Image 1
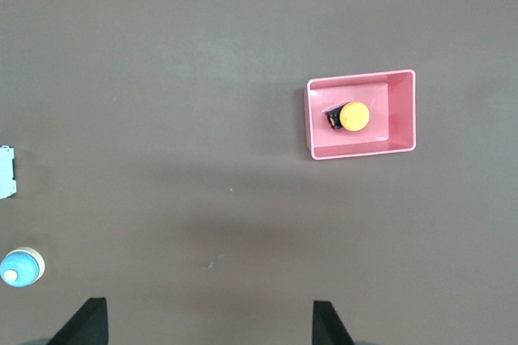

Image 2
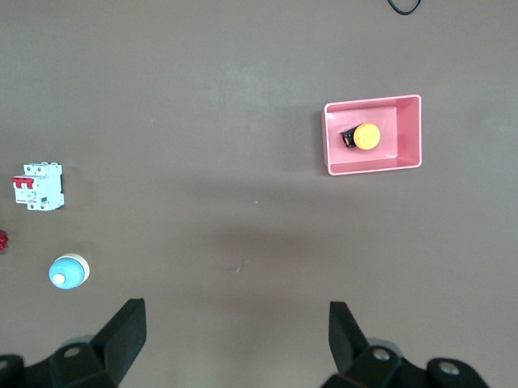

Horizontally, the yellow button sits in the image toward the right.
